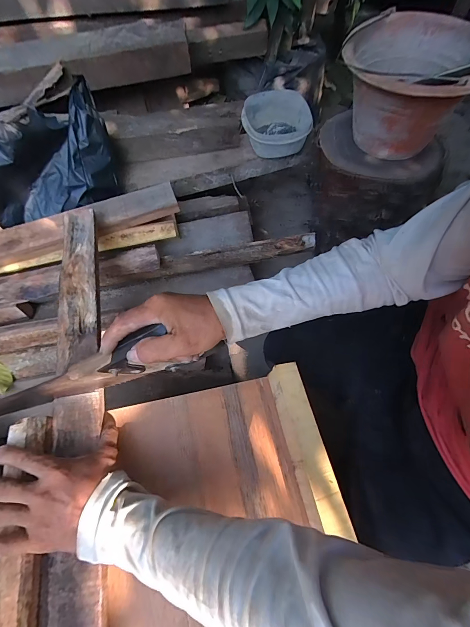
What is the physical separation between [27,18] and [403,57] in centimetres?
101.7

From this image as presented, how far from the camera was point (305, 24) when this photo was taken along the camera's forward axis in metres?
1.045

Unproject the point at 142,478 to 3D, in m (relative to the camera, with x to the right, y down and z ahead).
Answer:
(-0.130, 0.233, 0.441)

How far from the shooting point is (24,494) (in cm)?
35.6

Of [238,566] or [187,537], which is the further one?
[187,537]

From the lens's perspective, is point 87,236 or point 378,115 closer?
point 378,115

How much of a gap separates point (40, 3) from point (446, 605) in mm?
1377

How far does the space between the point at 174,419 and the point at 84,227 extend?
416mm

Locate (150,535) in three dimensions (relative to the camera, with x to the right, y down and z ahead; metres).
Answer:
(-0.086, 0.228, 0.320)

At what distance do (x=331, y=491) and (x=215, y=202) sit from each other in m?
0.731

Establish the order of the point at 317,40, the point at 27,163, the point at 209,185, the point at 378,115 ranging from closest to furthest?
the point at 378,115
the point at 27,163
the point at 209,185
the point at 317,40

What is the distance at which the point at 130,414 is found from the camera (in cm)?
47.8

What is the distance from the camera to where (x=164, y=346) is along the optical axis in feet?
1.007

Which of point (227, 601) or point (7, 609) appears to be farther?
point (7, 609)

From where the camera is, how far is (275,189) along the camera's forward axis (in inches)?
42.61

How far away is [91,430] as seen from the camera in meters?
0.436

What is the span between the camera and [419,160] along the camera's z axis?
1.926 feet

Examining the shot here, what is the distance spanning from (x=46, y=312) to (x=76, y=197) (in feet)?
0.963

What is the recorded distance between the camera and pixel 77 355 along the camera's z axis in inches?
19.18

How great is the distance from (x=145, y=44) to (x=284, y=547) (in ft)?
3.564

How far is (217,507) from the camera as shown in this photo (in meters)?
0.433

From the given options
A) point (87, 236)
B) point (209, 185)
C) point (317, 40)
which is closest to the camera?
point (87, 236)

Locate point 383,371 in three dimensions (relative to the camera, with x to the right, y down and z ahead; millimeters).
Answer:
(273, 104, 533)
